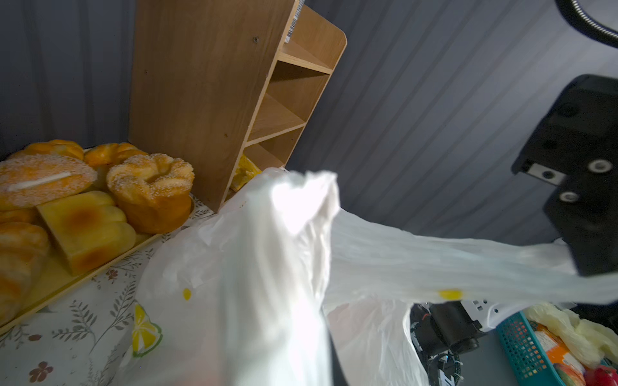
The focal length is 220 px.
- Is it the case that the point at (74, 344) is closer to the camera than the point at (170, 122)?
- yes
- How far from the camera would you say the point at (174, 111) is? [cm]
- It's 41.4 centimetres away.
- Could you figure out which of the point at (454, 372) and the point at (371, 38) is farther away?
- The point at (371, 38), I'd say.
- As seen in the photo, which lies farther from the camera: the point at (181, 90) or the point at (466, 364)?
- It's the point at (466, 364).
